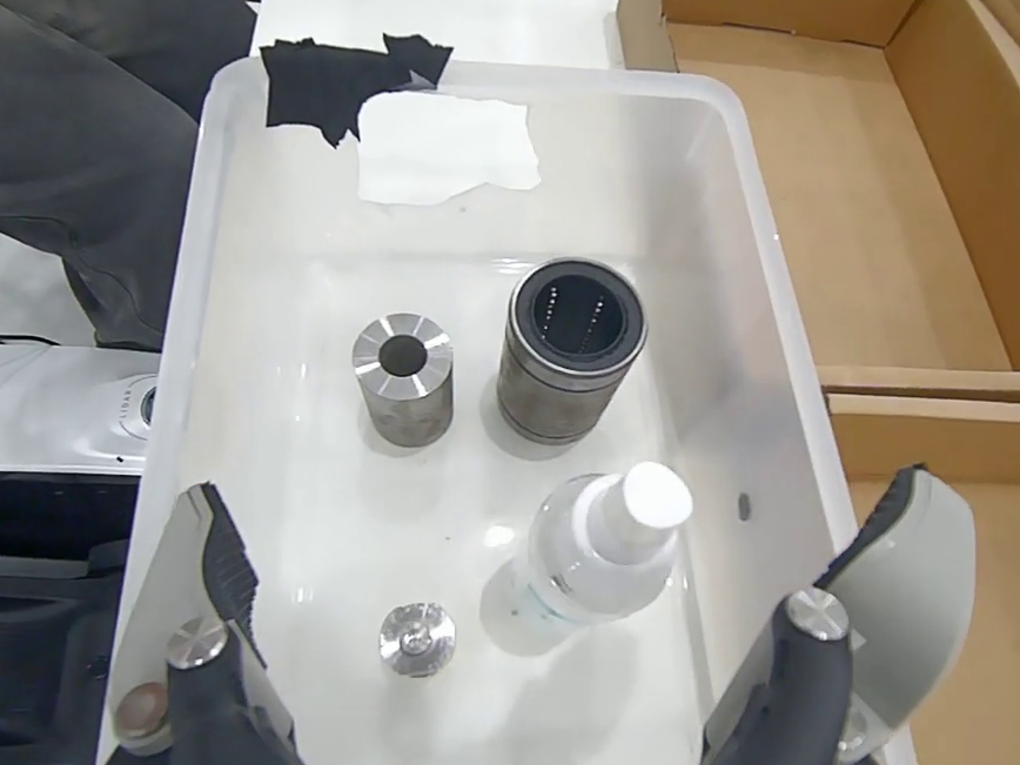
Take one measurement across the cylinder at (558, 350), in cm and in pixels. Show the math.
Actual span ≈ 4.7 cm
Edge pixels: (504, 342), (632, 362)
Span in the image = √((632 - 504)² + (362 - 342)²) = 130 px
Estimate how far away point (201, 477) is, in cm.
16.8
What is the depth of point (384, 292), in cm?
28.3
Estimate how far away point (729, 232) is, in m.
0.213
